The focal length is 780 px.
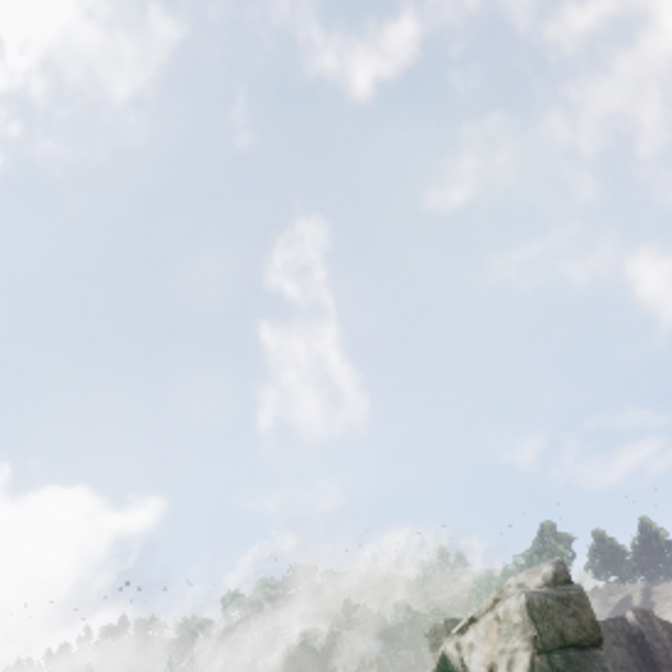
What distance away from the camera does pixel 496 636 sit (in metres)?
4.73

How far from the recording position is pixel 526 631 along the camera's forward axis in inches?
167

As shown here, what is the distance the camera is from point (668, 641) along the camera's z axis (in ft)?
106

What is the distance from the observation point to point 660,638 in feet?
105

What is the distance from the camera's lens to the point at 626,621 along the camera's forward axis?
32.4 meters
